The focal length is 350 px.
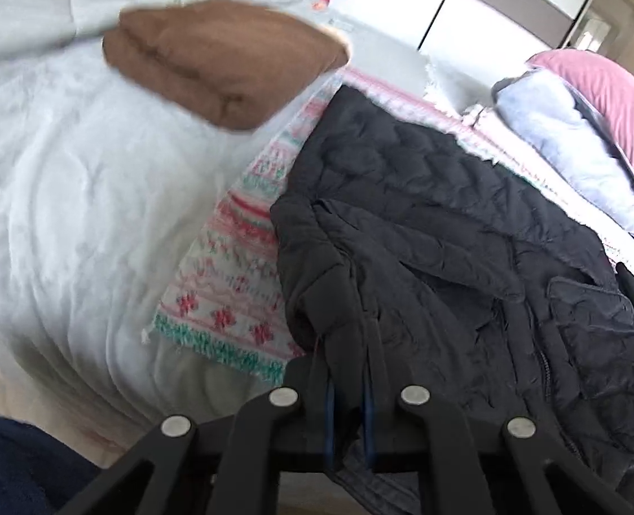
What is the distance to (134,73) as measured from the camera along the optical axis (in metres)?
0.356

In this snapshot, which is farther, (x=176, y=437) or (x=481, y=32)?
(x=481, y=32)

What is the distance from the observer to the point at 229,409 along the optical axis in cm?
19.4

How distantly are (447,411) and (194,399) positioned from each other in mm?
171

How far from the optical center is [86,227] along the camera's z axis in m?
0.225

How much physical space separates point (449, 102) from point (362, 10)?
4.575 feet

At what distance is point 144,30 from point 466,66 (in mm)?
2053

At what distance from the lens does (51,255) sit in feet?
0.649

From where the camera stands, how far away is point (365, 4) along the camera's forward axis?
5.570ft

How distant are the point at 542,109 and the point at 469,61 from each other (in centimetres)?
148.0

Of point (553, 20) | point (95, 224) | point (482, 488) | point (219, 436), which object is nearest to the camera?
point (482, 488)

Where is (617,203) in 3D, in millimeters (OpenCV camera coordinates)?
(692, -122, 573)

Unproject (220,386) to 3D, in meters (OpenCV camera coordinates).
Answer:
(-0.061, 0.080, 0.201)

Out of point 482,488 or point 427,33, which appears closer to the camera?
point 482,488

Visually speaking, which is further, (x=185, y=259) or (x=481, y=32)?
(x=481, y=32)

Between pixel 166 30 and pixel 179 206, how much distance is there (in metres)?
0.252

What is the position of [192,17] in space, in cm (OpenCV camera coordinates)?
(-18.0, -32.4, 36.9)

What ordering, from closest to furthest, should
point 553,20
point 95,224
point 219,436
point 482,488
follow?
1. point 482,488
2. point 219,436
3. point 95,224
4. point 553,20

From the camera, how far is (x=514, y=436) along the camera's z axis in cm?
5.8

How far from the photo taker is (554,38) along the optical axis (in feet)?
4.749

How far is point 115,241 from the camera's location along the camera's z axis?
231 millimetres

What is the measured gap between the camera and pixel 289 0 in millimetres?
1146

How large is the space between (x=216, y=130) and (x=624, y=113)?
89.5 centimetres
